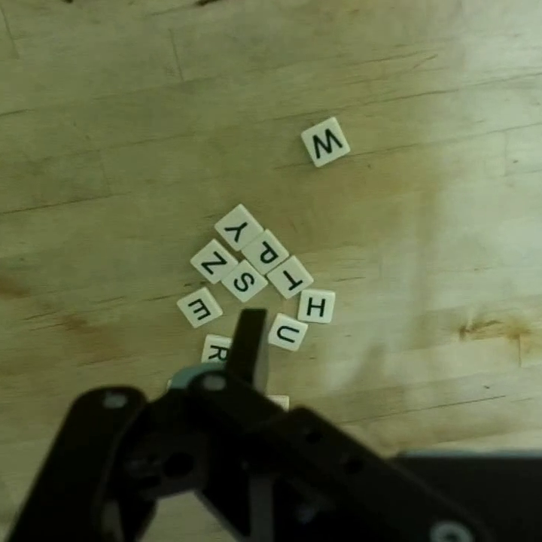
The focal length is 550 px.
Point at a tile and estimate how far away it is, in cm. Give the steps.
Position in the image: (240, 228)
Edges: (226, 214), (250, 242)
Size in the image = √((250 − 226)² + (242 − 214)²) = 37 px
Actual size ≈ 1.9 cm
Distance from the camera = focal length × actual size ÷ size in the image = 550 × 1.9 ÷ 37 = 28.2 cm
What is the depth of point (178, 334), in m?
0.311
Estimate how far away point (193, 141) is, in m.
0.270
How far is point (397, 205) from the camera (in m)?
0.284
